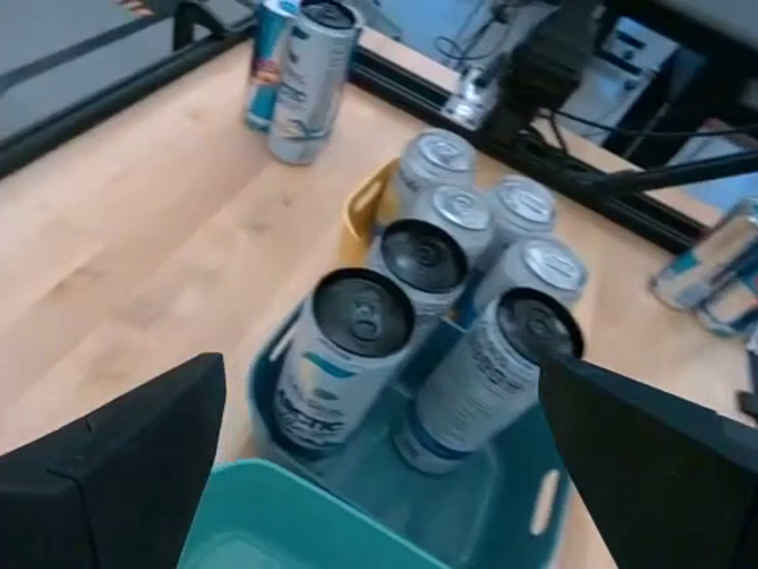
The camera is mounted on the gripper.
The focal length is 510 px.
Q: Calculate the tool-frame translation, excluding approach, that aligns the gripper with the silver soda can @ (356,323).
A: 3 millimetres left, 45 millimetres down
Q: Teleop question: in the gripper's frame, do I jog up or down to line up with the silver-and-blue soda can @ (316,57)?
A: Up
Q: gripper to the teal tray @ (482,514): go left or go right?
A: Right
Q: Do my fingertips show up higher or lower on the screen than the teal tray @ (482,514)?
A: Higher
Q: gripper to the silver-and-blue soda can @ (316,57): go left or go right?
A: Left
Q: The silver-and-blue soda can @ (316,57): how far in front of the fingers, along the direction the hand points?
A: 412 millimetres
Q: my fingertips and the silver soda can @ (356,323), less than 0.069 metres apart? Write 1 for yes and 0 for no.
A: 0
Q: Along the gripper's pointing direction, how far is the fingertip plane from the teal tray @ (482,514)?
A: 193 millimetres
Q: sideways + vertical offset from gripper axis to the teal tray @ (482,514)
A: 91 millimetres right, 222 millimetres down
